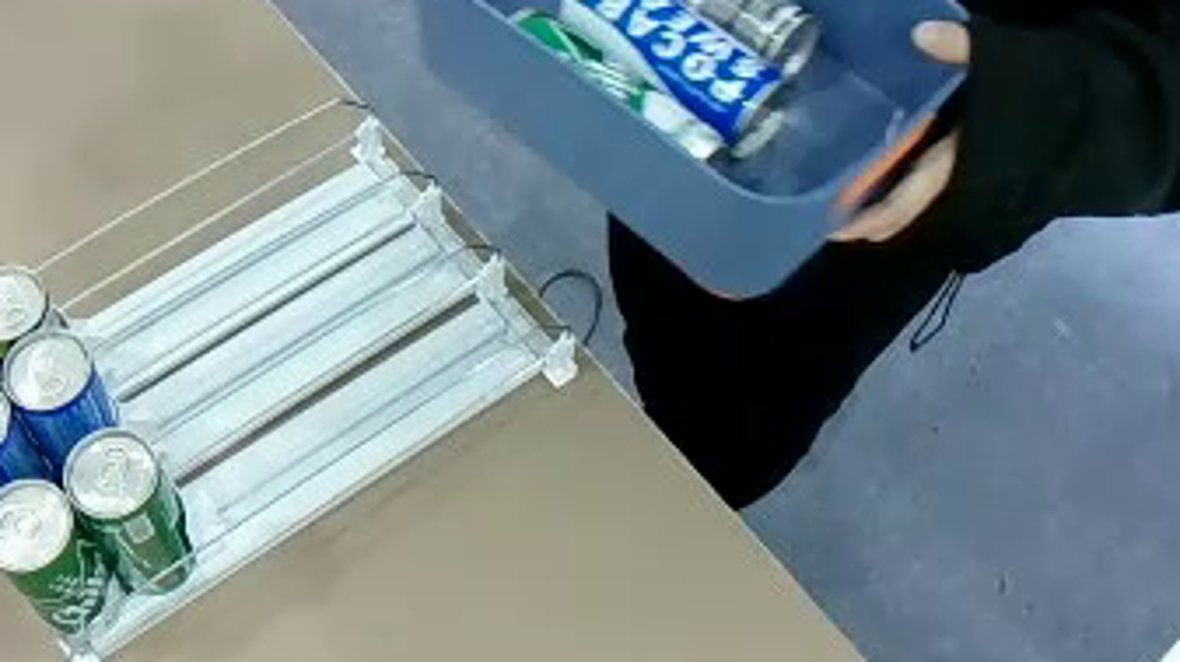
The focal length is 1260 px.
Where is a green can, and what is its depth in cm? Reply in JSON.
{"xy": [120, 485], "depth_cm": 63.3}
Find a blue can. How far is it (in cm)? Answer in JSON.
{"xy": [57, 387], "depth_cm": 65.5}
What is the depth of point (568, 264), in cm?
194.6
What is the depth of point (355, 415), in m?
0.81
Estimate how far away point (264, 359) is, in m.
0.83
